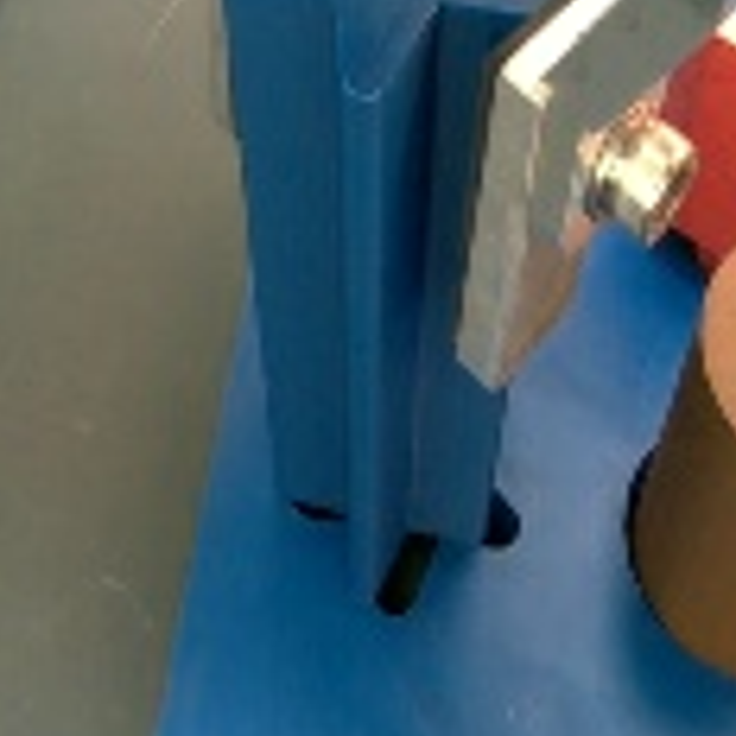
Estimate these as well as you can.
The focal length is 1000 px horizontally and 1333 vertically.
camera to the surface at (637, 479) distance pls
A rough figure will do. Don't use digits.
twenty-one centimetres

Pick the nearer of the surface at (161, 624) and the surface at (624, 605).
the surface at (624, 605)

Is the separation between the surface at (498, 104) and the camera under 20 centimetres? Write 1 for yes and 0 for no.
1

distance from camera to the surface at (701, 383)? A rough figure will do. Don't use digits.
sixteen centimetres

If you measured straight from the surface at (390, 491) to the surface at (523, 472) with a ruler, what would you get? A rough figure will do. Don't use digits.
four centimetres

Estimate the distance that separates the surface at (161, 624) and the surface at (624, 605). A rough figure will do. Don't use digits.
twelve centimetres

